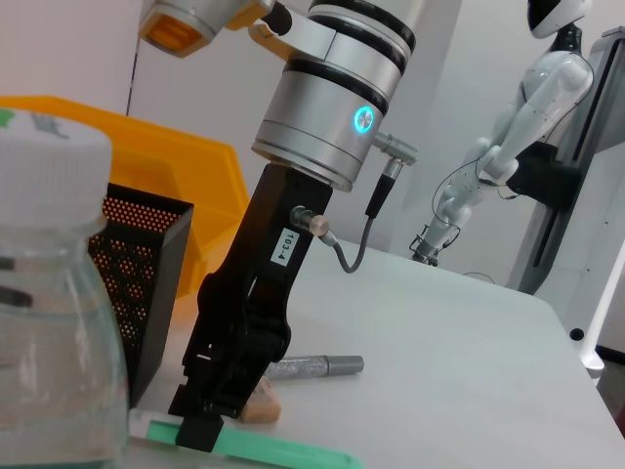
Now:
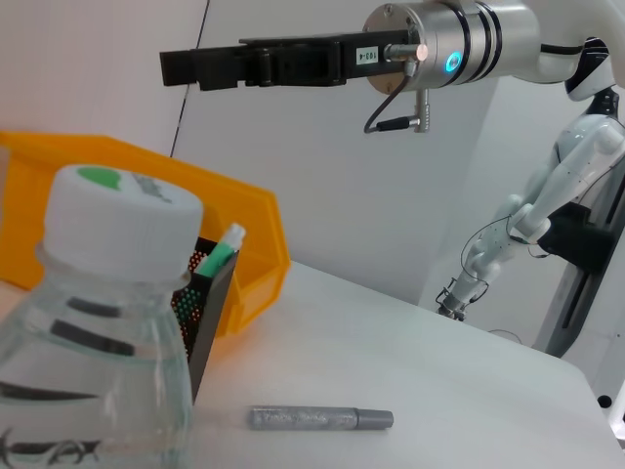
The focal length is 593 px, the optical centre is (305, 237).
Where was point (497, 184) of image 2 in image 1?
[465, 128]
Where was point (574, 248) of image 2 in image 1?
[542, 187]
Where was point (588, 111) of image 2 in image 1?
[552, 48]
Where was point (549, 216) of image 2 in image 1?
[516, 157]
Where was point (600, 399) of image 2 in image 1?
[571, 332]
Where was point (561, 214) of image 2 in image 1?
[528, 154]
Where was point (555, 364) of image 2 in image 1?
[524, 300]
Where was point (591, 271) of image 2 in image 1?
[559, 208]
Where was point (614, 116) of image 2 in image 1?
[578, 52]
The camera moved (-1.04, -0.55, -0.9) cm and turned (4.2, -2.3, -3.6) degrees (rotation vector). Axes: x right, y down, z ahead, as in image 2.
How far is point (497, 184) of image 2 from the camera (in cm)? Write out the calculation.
Match in image 1: (465, 128)
Lens distortion: small
Without the rotation = (465, 128) rotated by (-4.2, 2.3, 3.6) degrees = (494, 182)
Disparity in x = 494 - 497 = -3 px, too small to triangulate
Depth by eye ≈ 238.4 cm
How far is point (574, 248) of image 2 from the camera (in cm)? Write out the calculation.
Match in image 1: (542, 187)
Lens distortion: small
Without the rotation = (542, 187) rotated by (-4.2, 2.3, 3.6) degrees = (571, 246)
Disparity in x = 571 - 574 = -3 px, too small to triangulate
Depth by eye ≈ 186.2 cm
